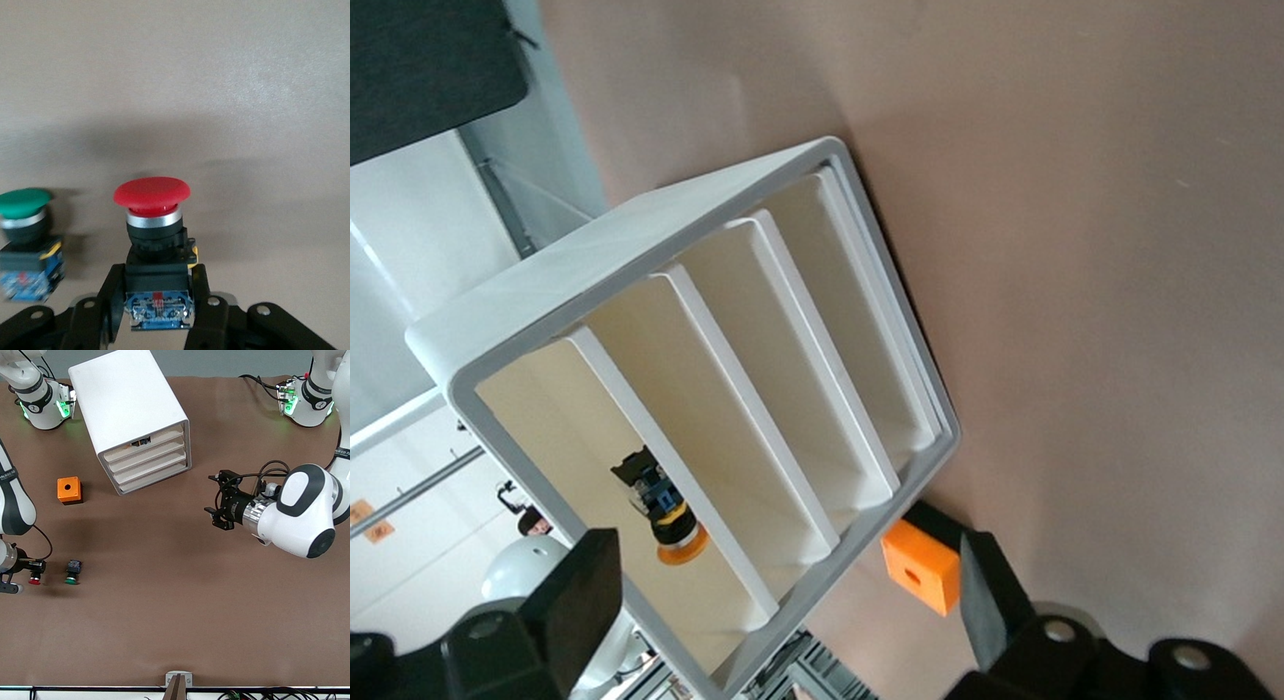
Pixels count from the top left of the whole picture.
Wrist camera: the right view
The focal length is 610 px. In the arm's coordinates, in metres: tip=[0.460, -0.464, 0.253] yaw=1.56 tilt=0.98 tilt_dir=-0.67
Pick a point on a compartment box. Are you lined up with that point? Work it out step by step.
Compartment box: pixel (780, 621)
Where the gripper would land if lowered straight down: (1160, 177)
Gap right in the image ≈ -0.078 m
Gap up in the image ≈ -0.293 m
Image right, in the arm's axes = (cos(yaw), sin(yaw)) = (cos(1.56), sin(1.56)) = (0.011, 1.000)
Image up, in the arm's axes = (-sin(yaw), cos(yaw)) = (-1.000, 0.011)
Move = gap right × image right + gap up × image up = -0.078 × (0.011, 1.000) + (-0.293) × (-1.000, 0.011) = (0.292, -0.081) m
Target = tip + move = (0.460, -0.464) + (0.292, -0.081) = (0.752, -0.545) m
Distance to move = √(0.292² + (-0.081)²) = 0.303 m
Lined up (within 0.02 m)? 0.303 ≥ 0.02, so no
